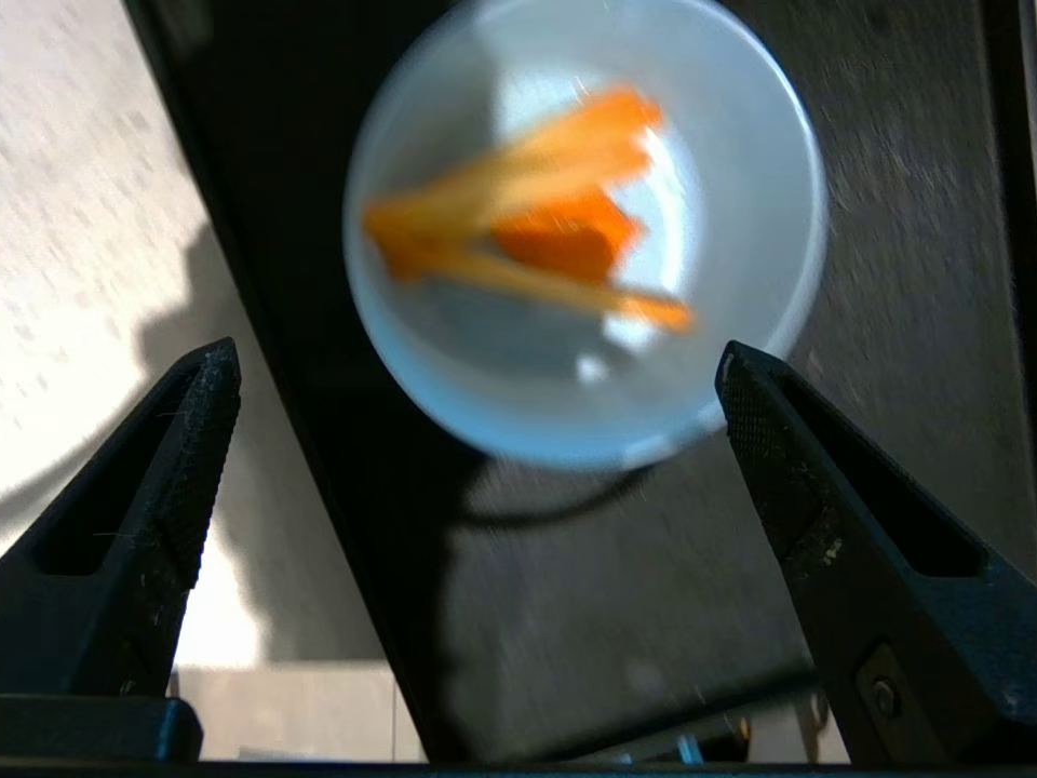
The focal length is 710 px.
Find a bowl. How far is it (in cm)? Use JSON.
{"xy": [563, 387], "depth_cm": 21.1}
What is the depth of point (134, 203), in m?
0.224
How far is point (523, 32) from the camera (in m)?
0.183
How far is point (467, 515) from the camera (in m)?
0.249
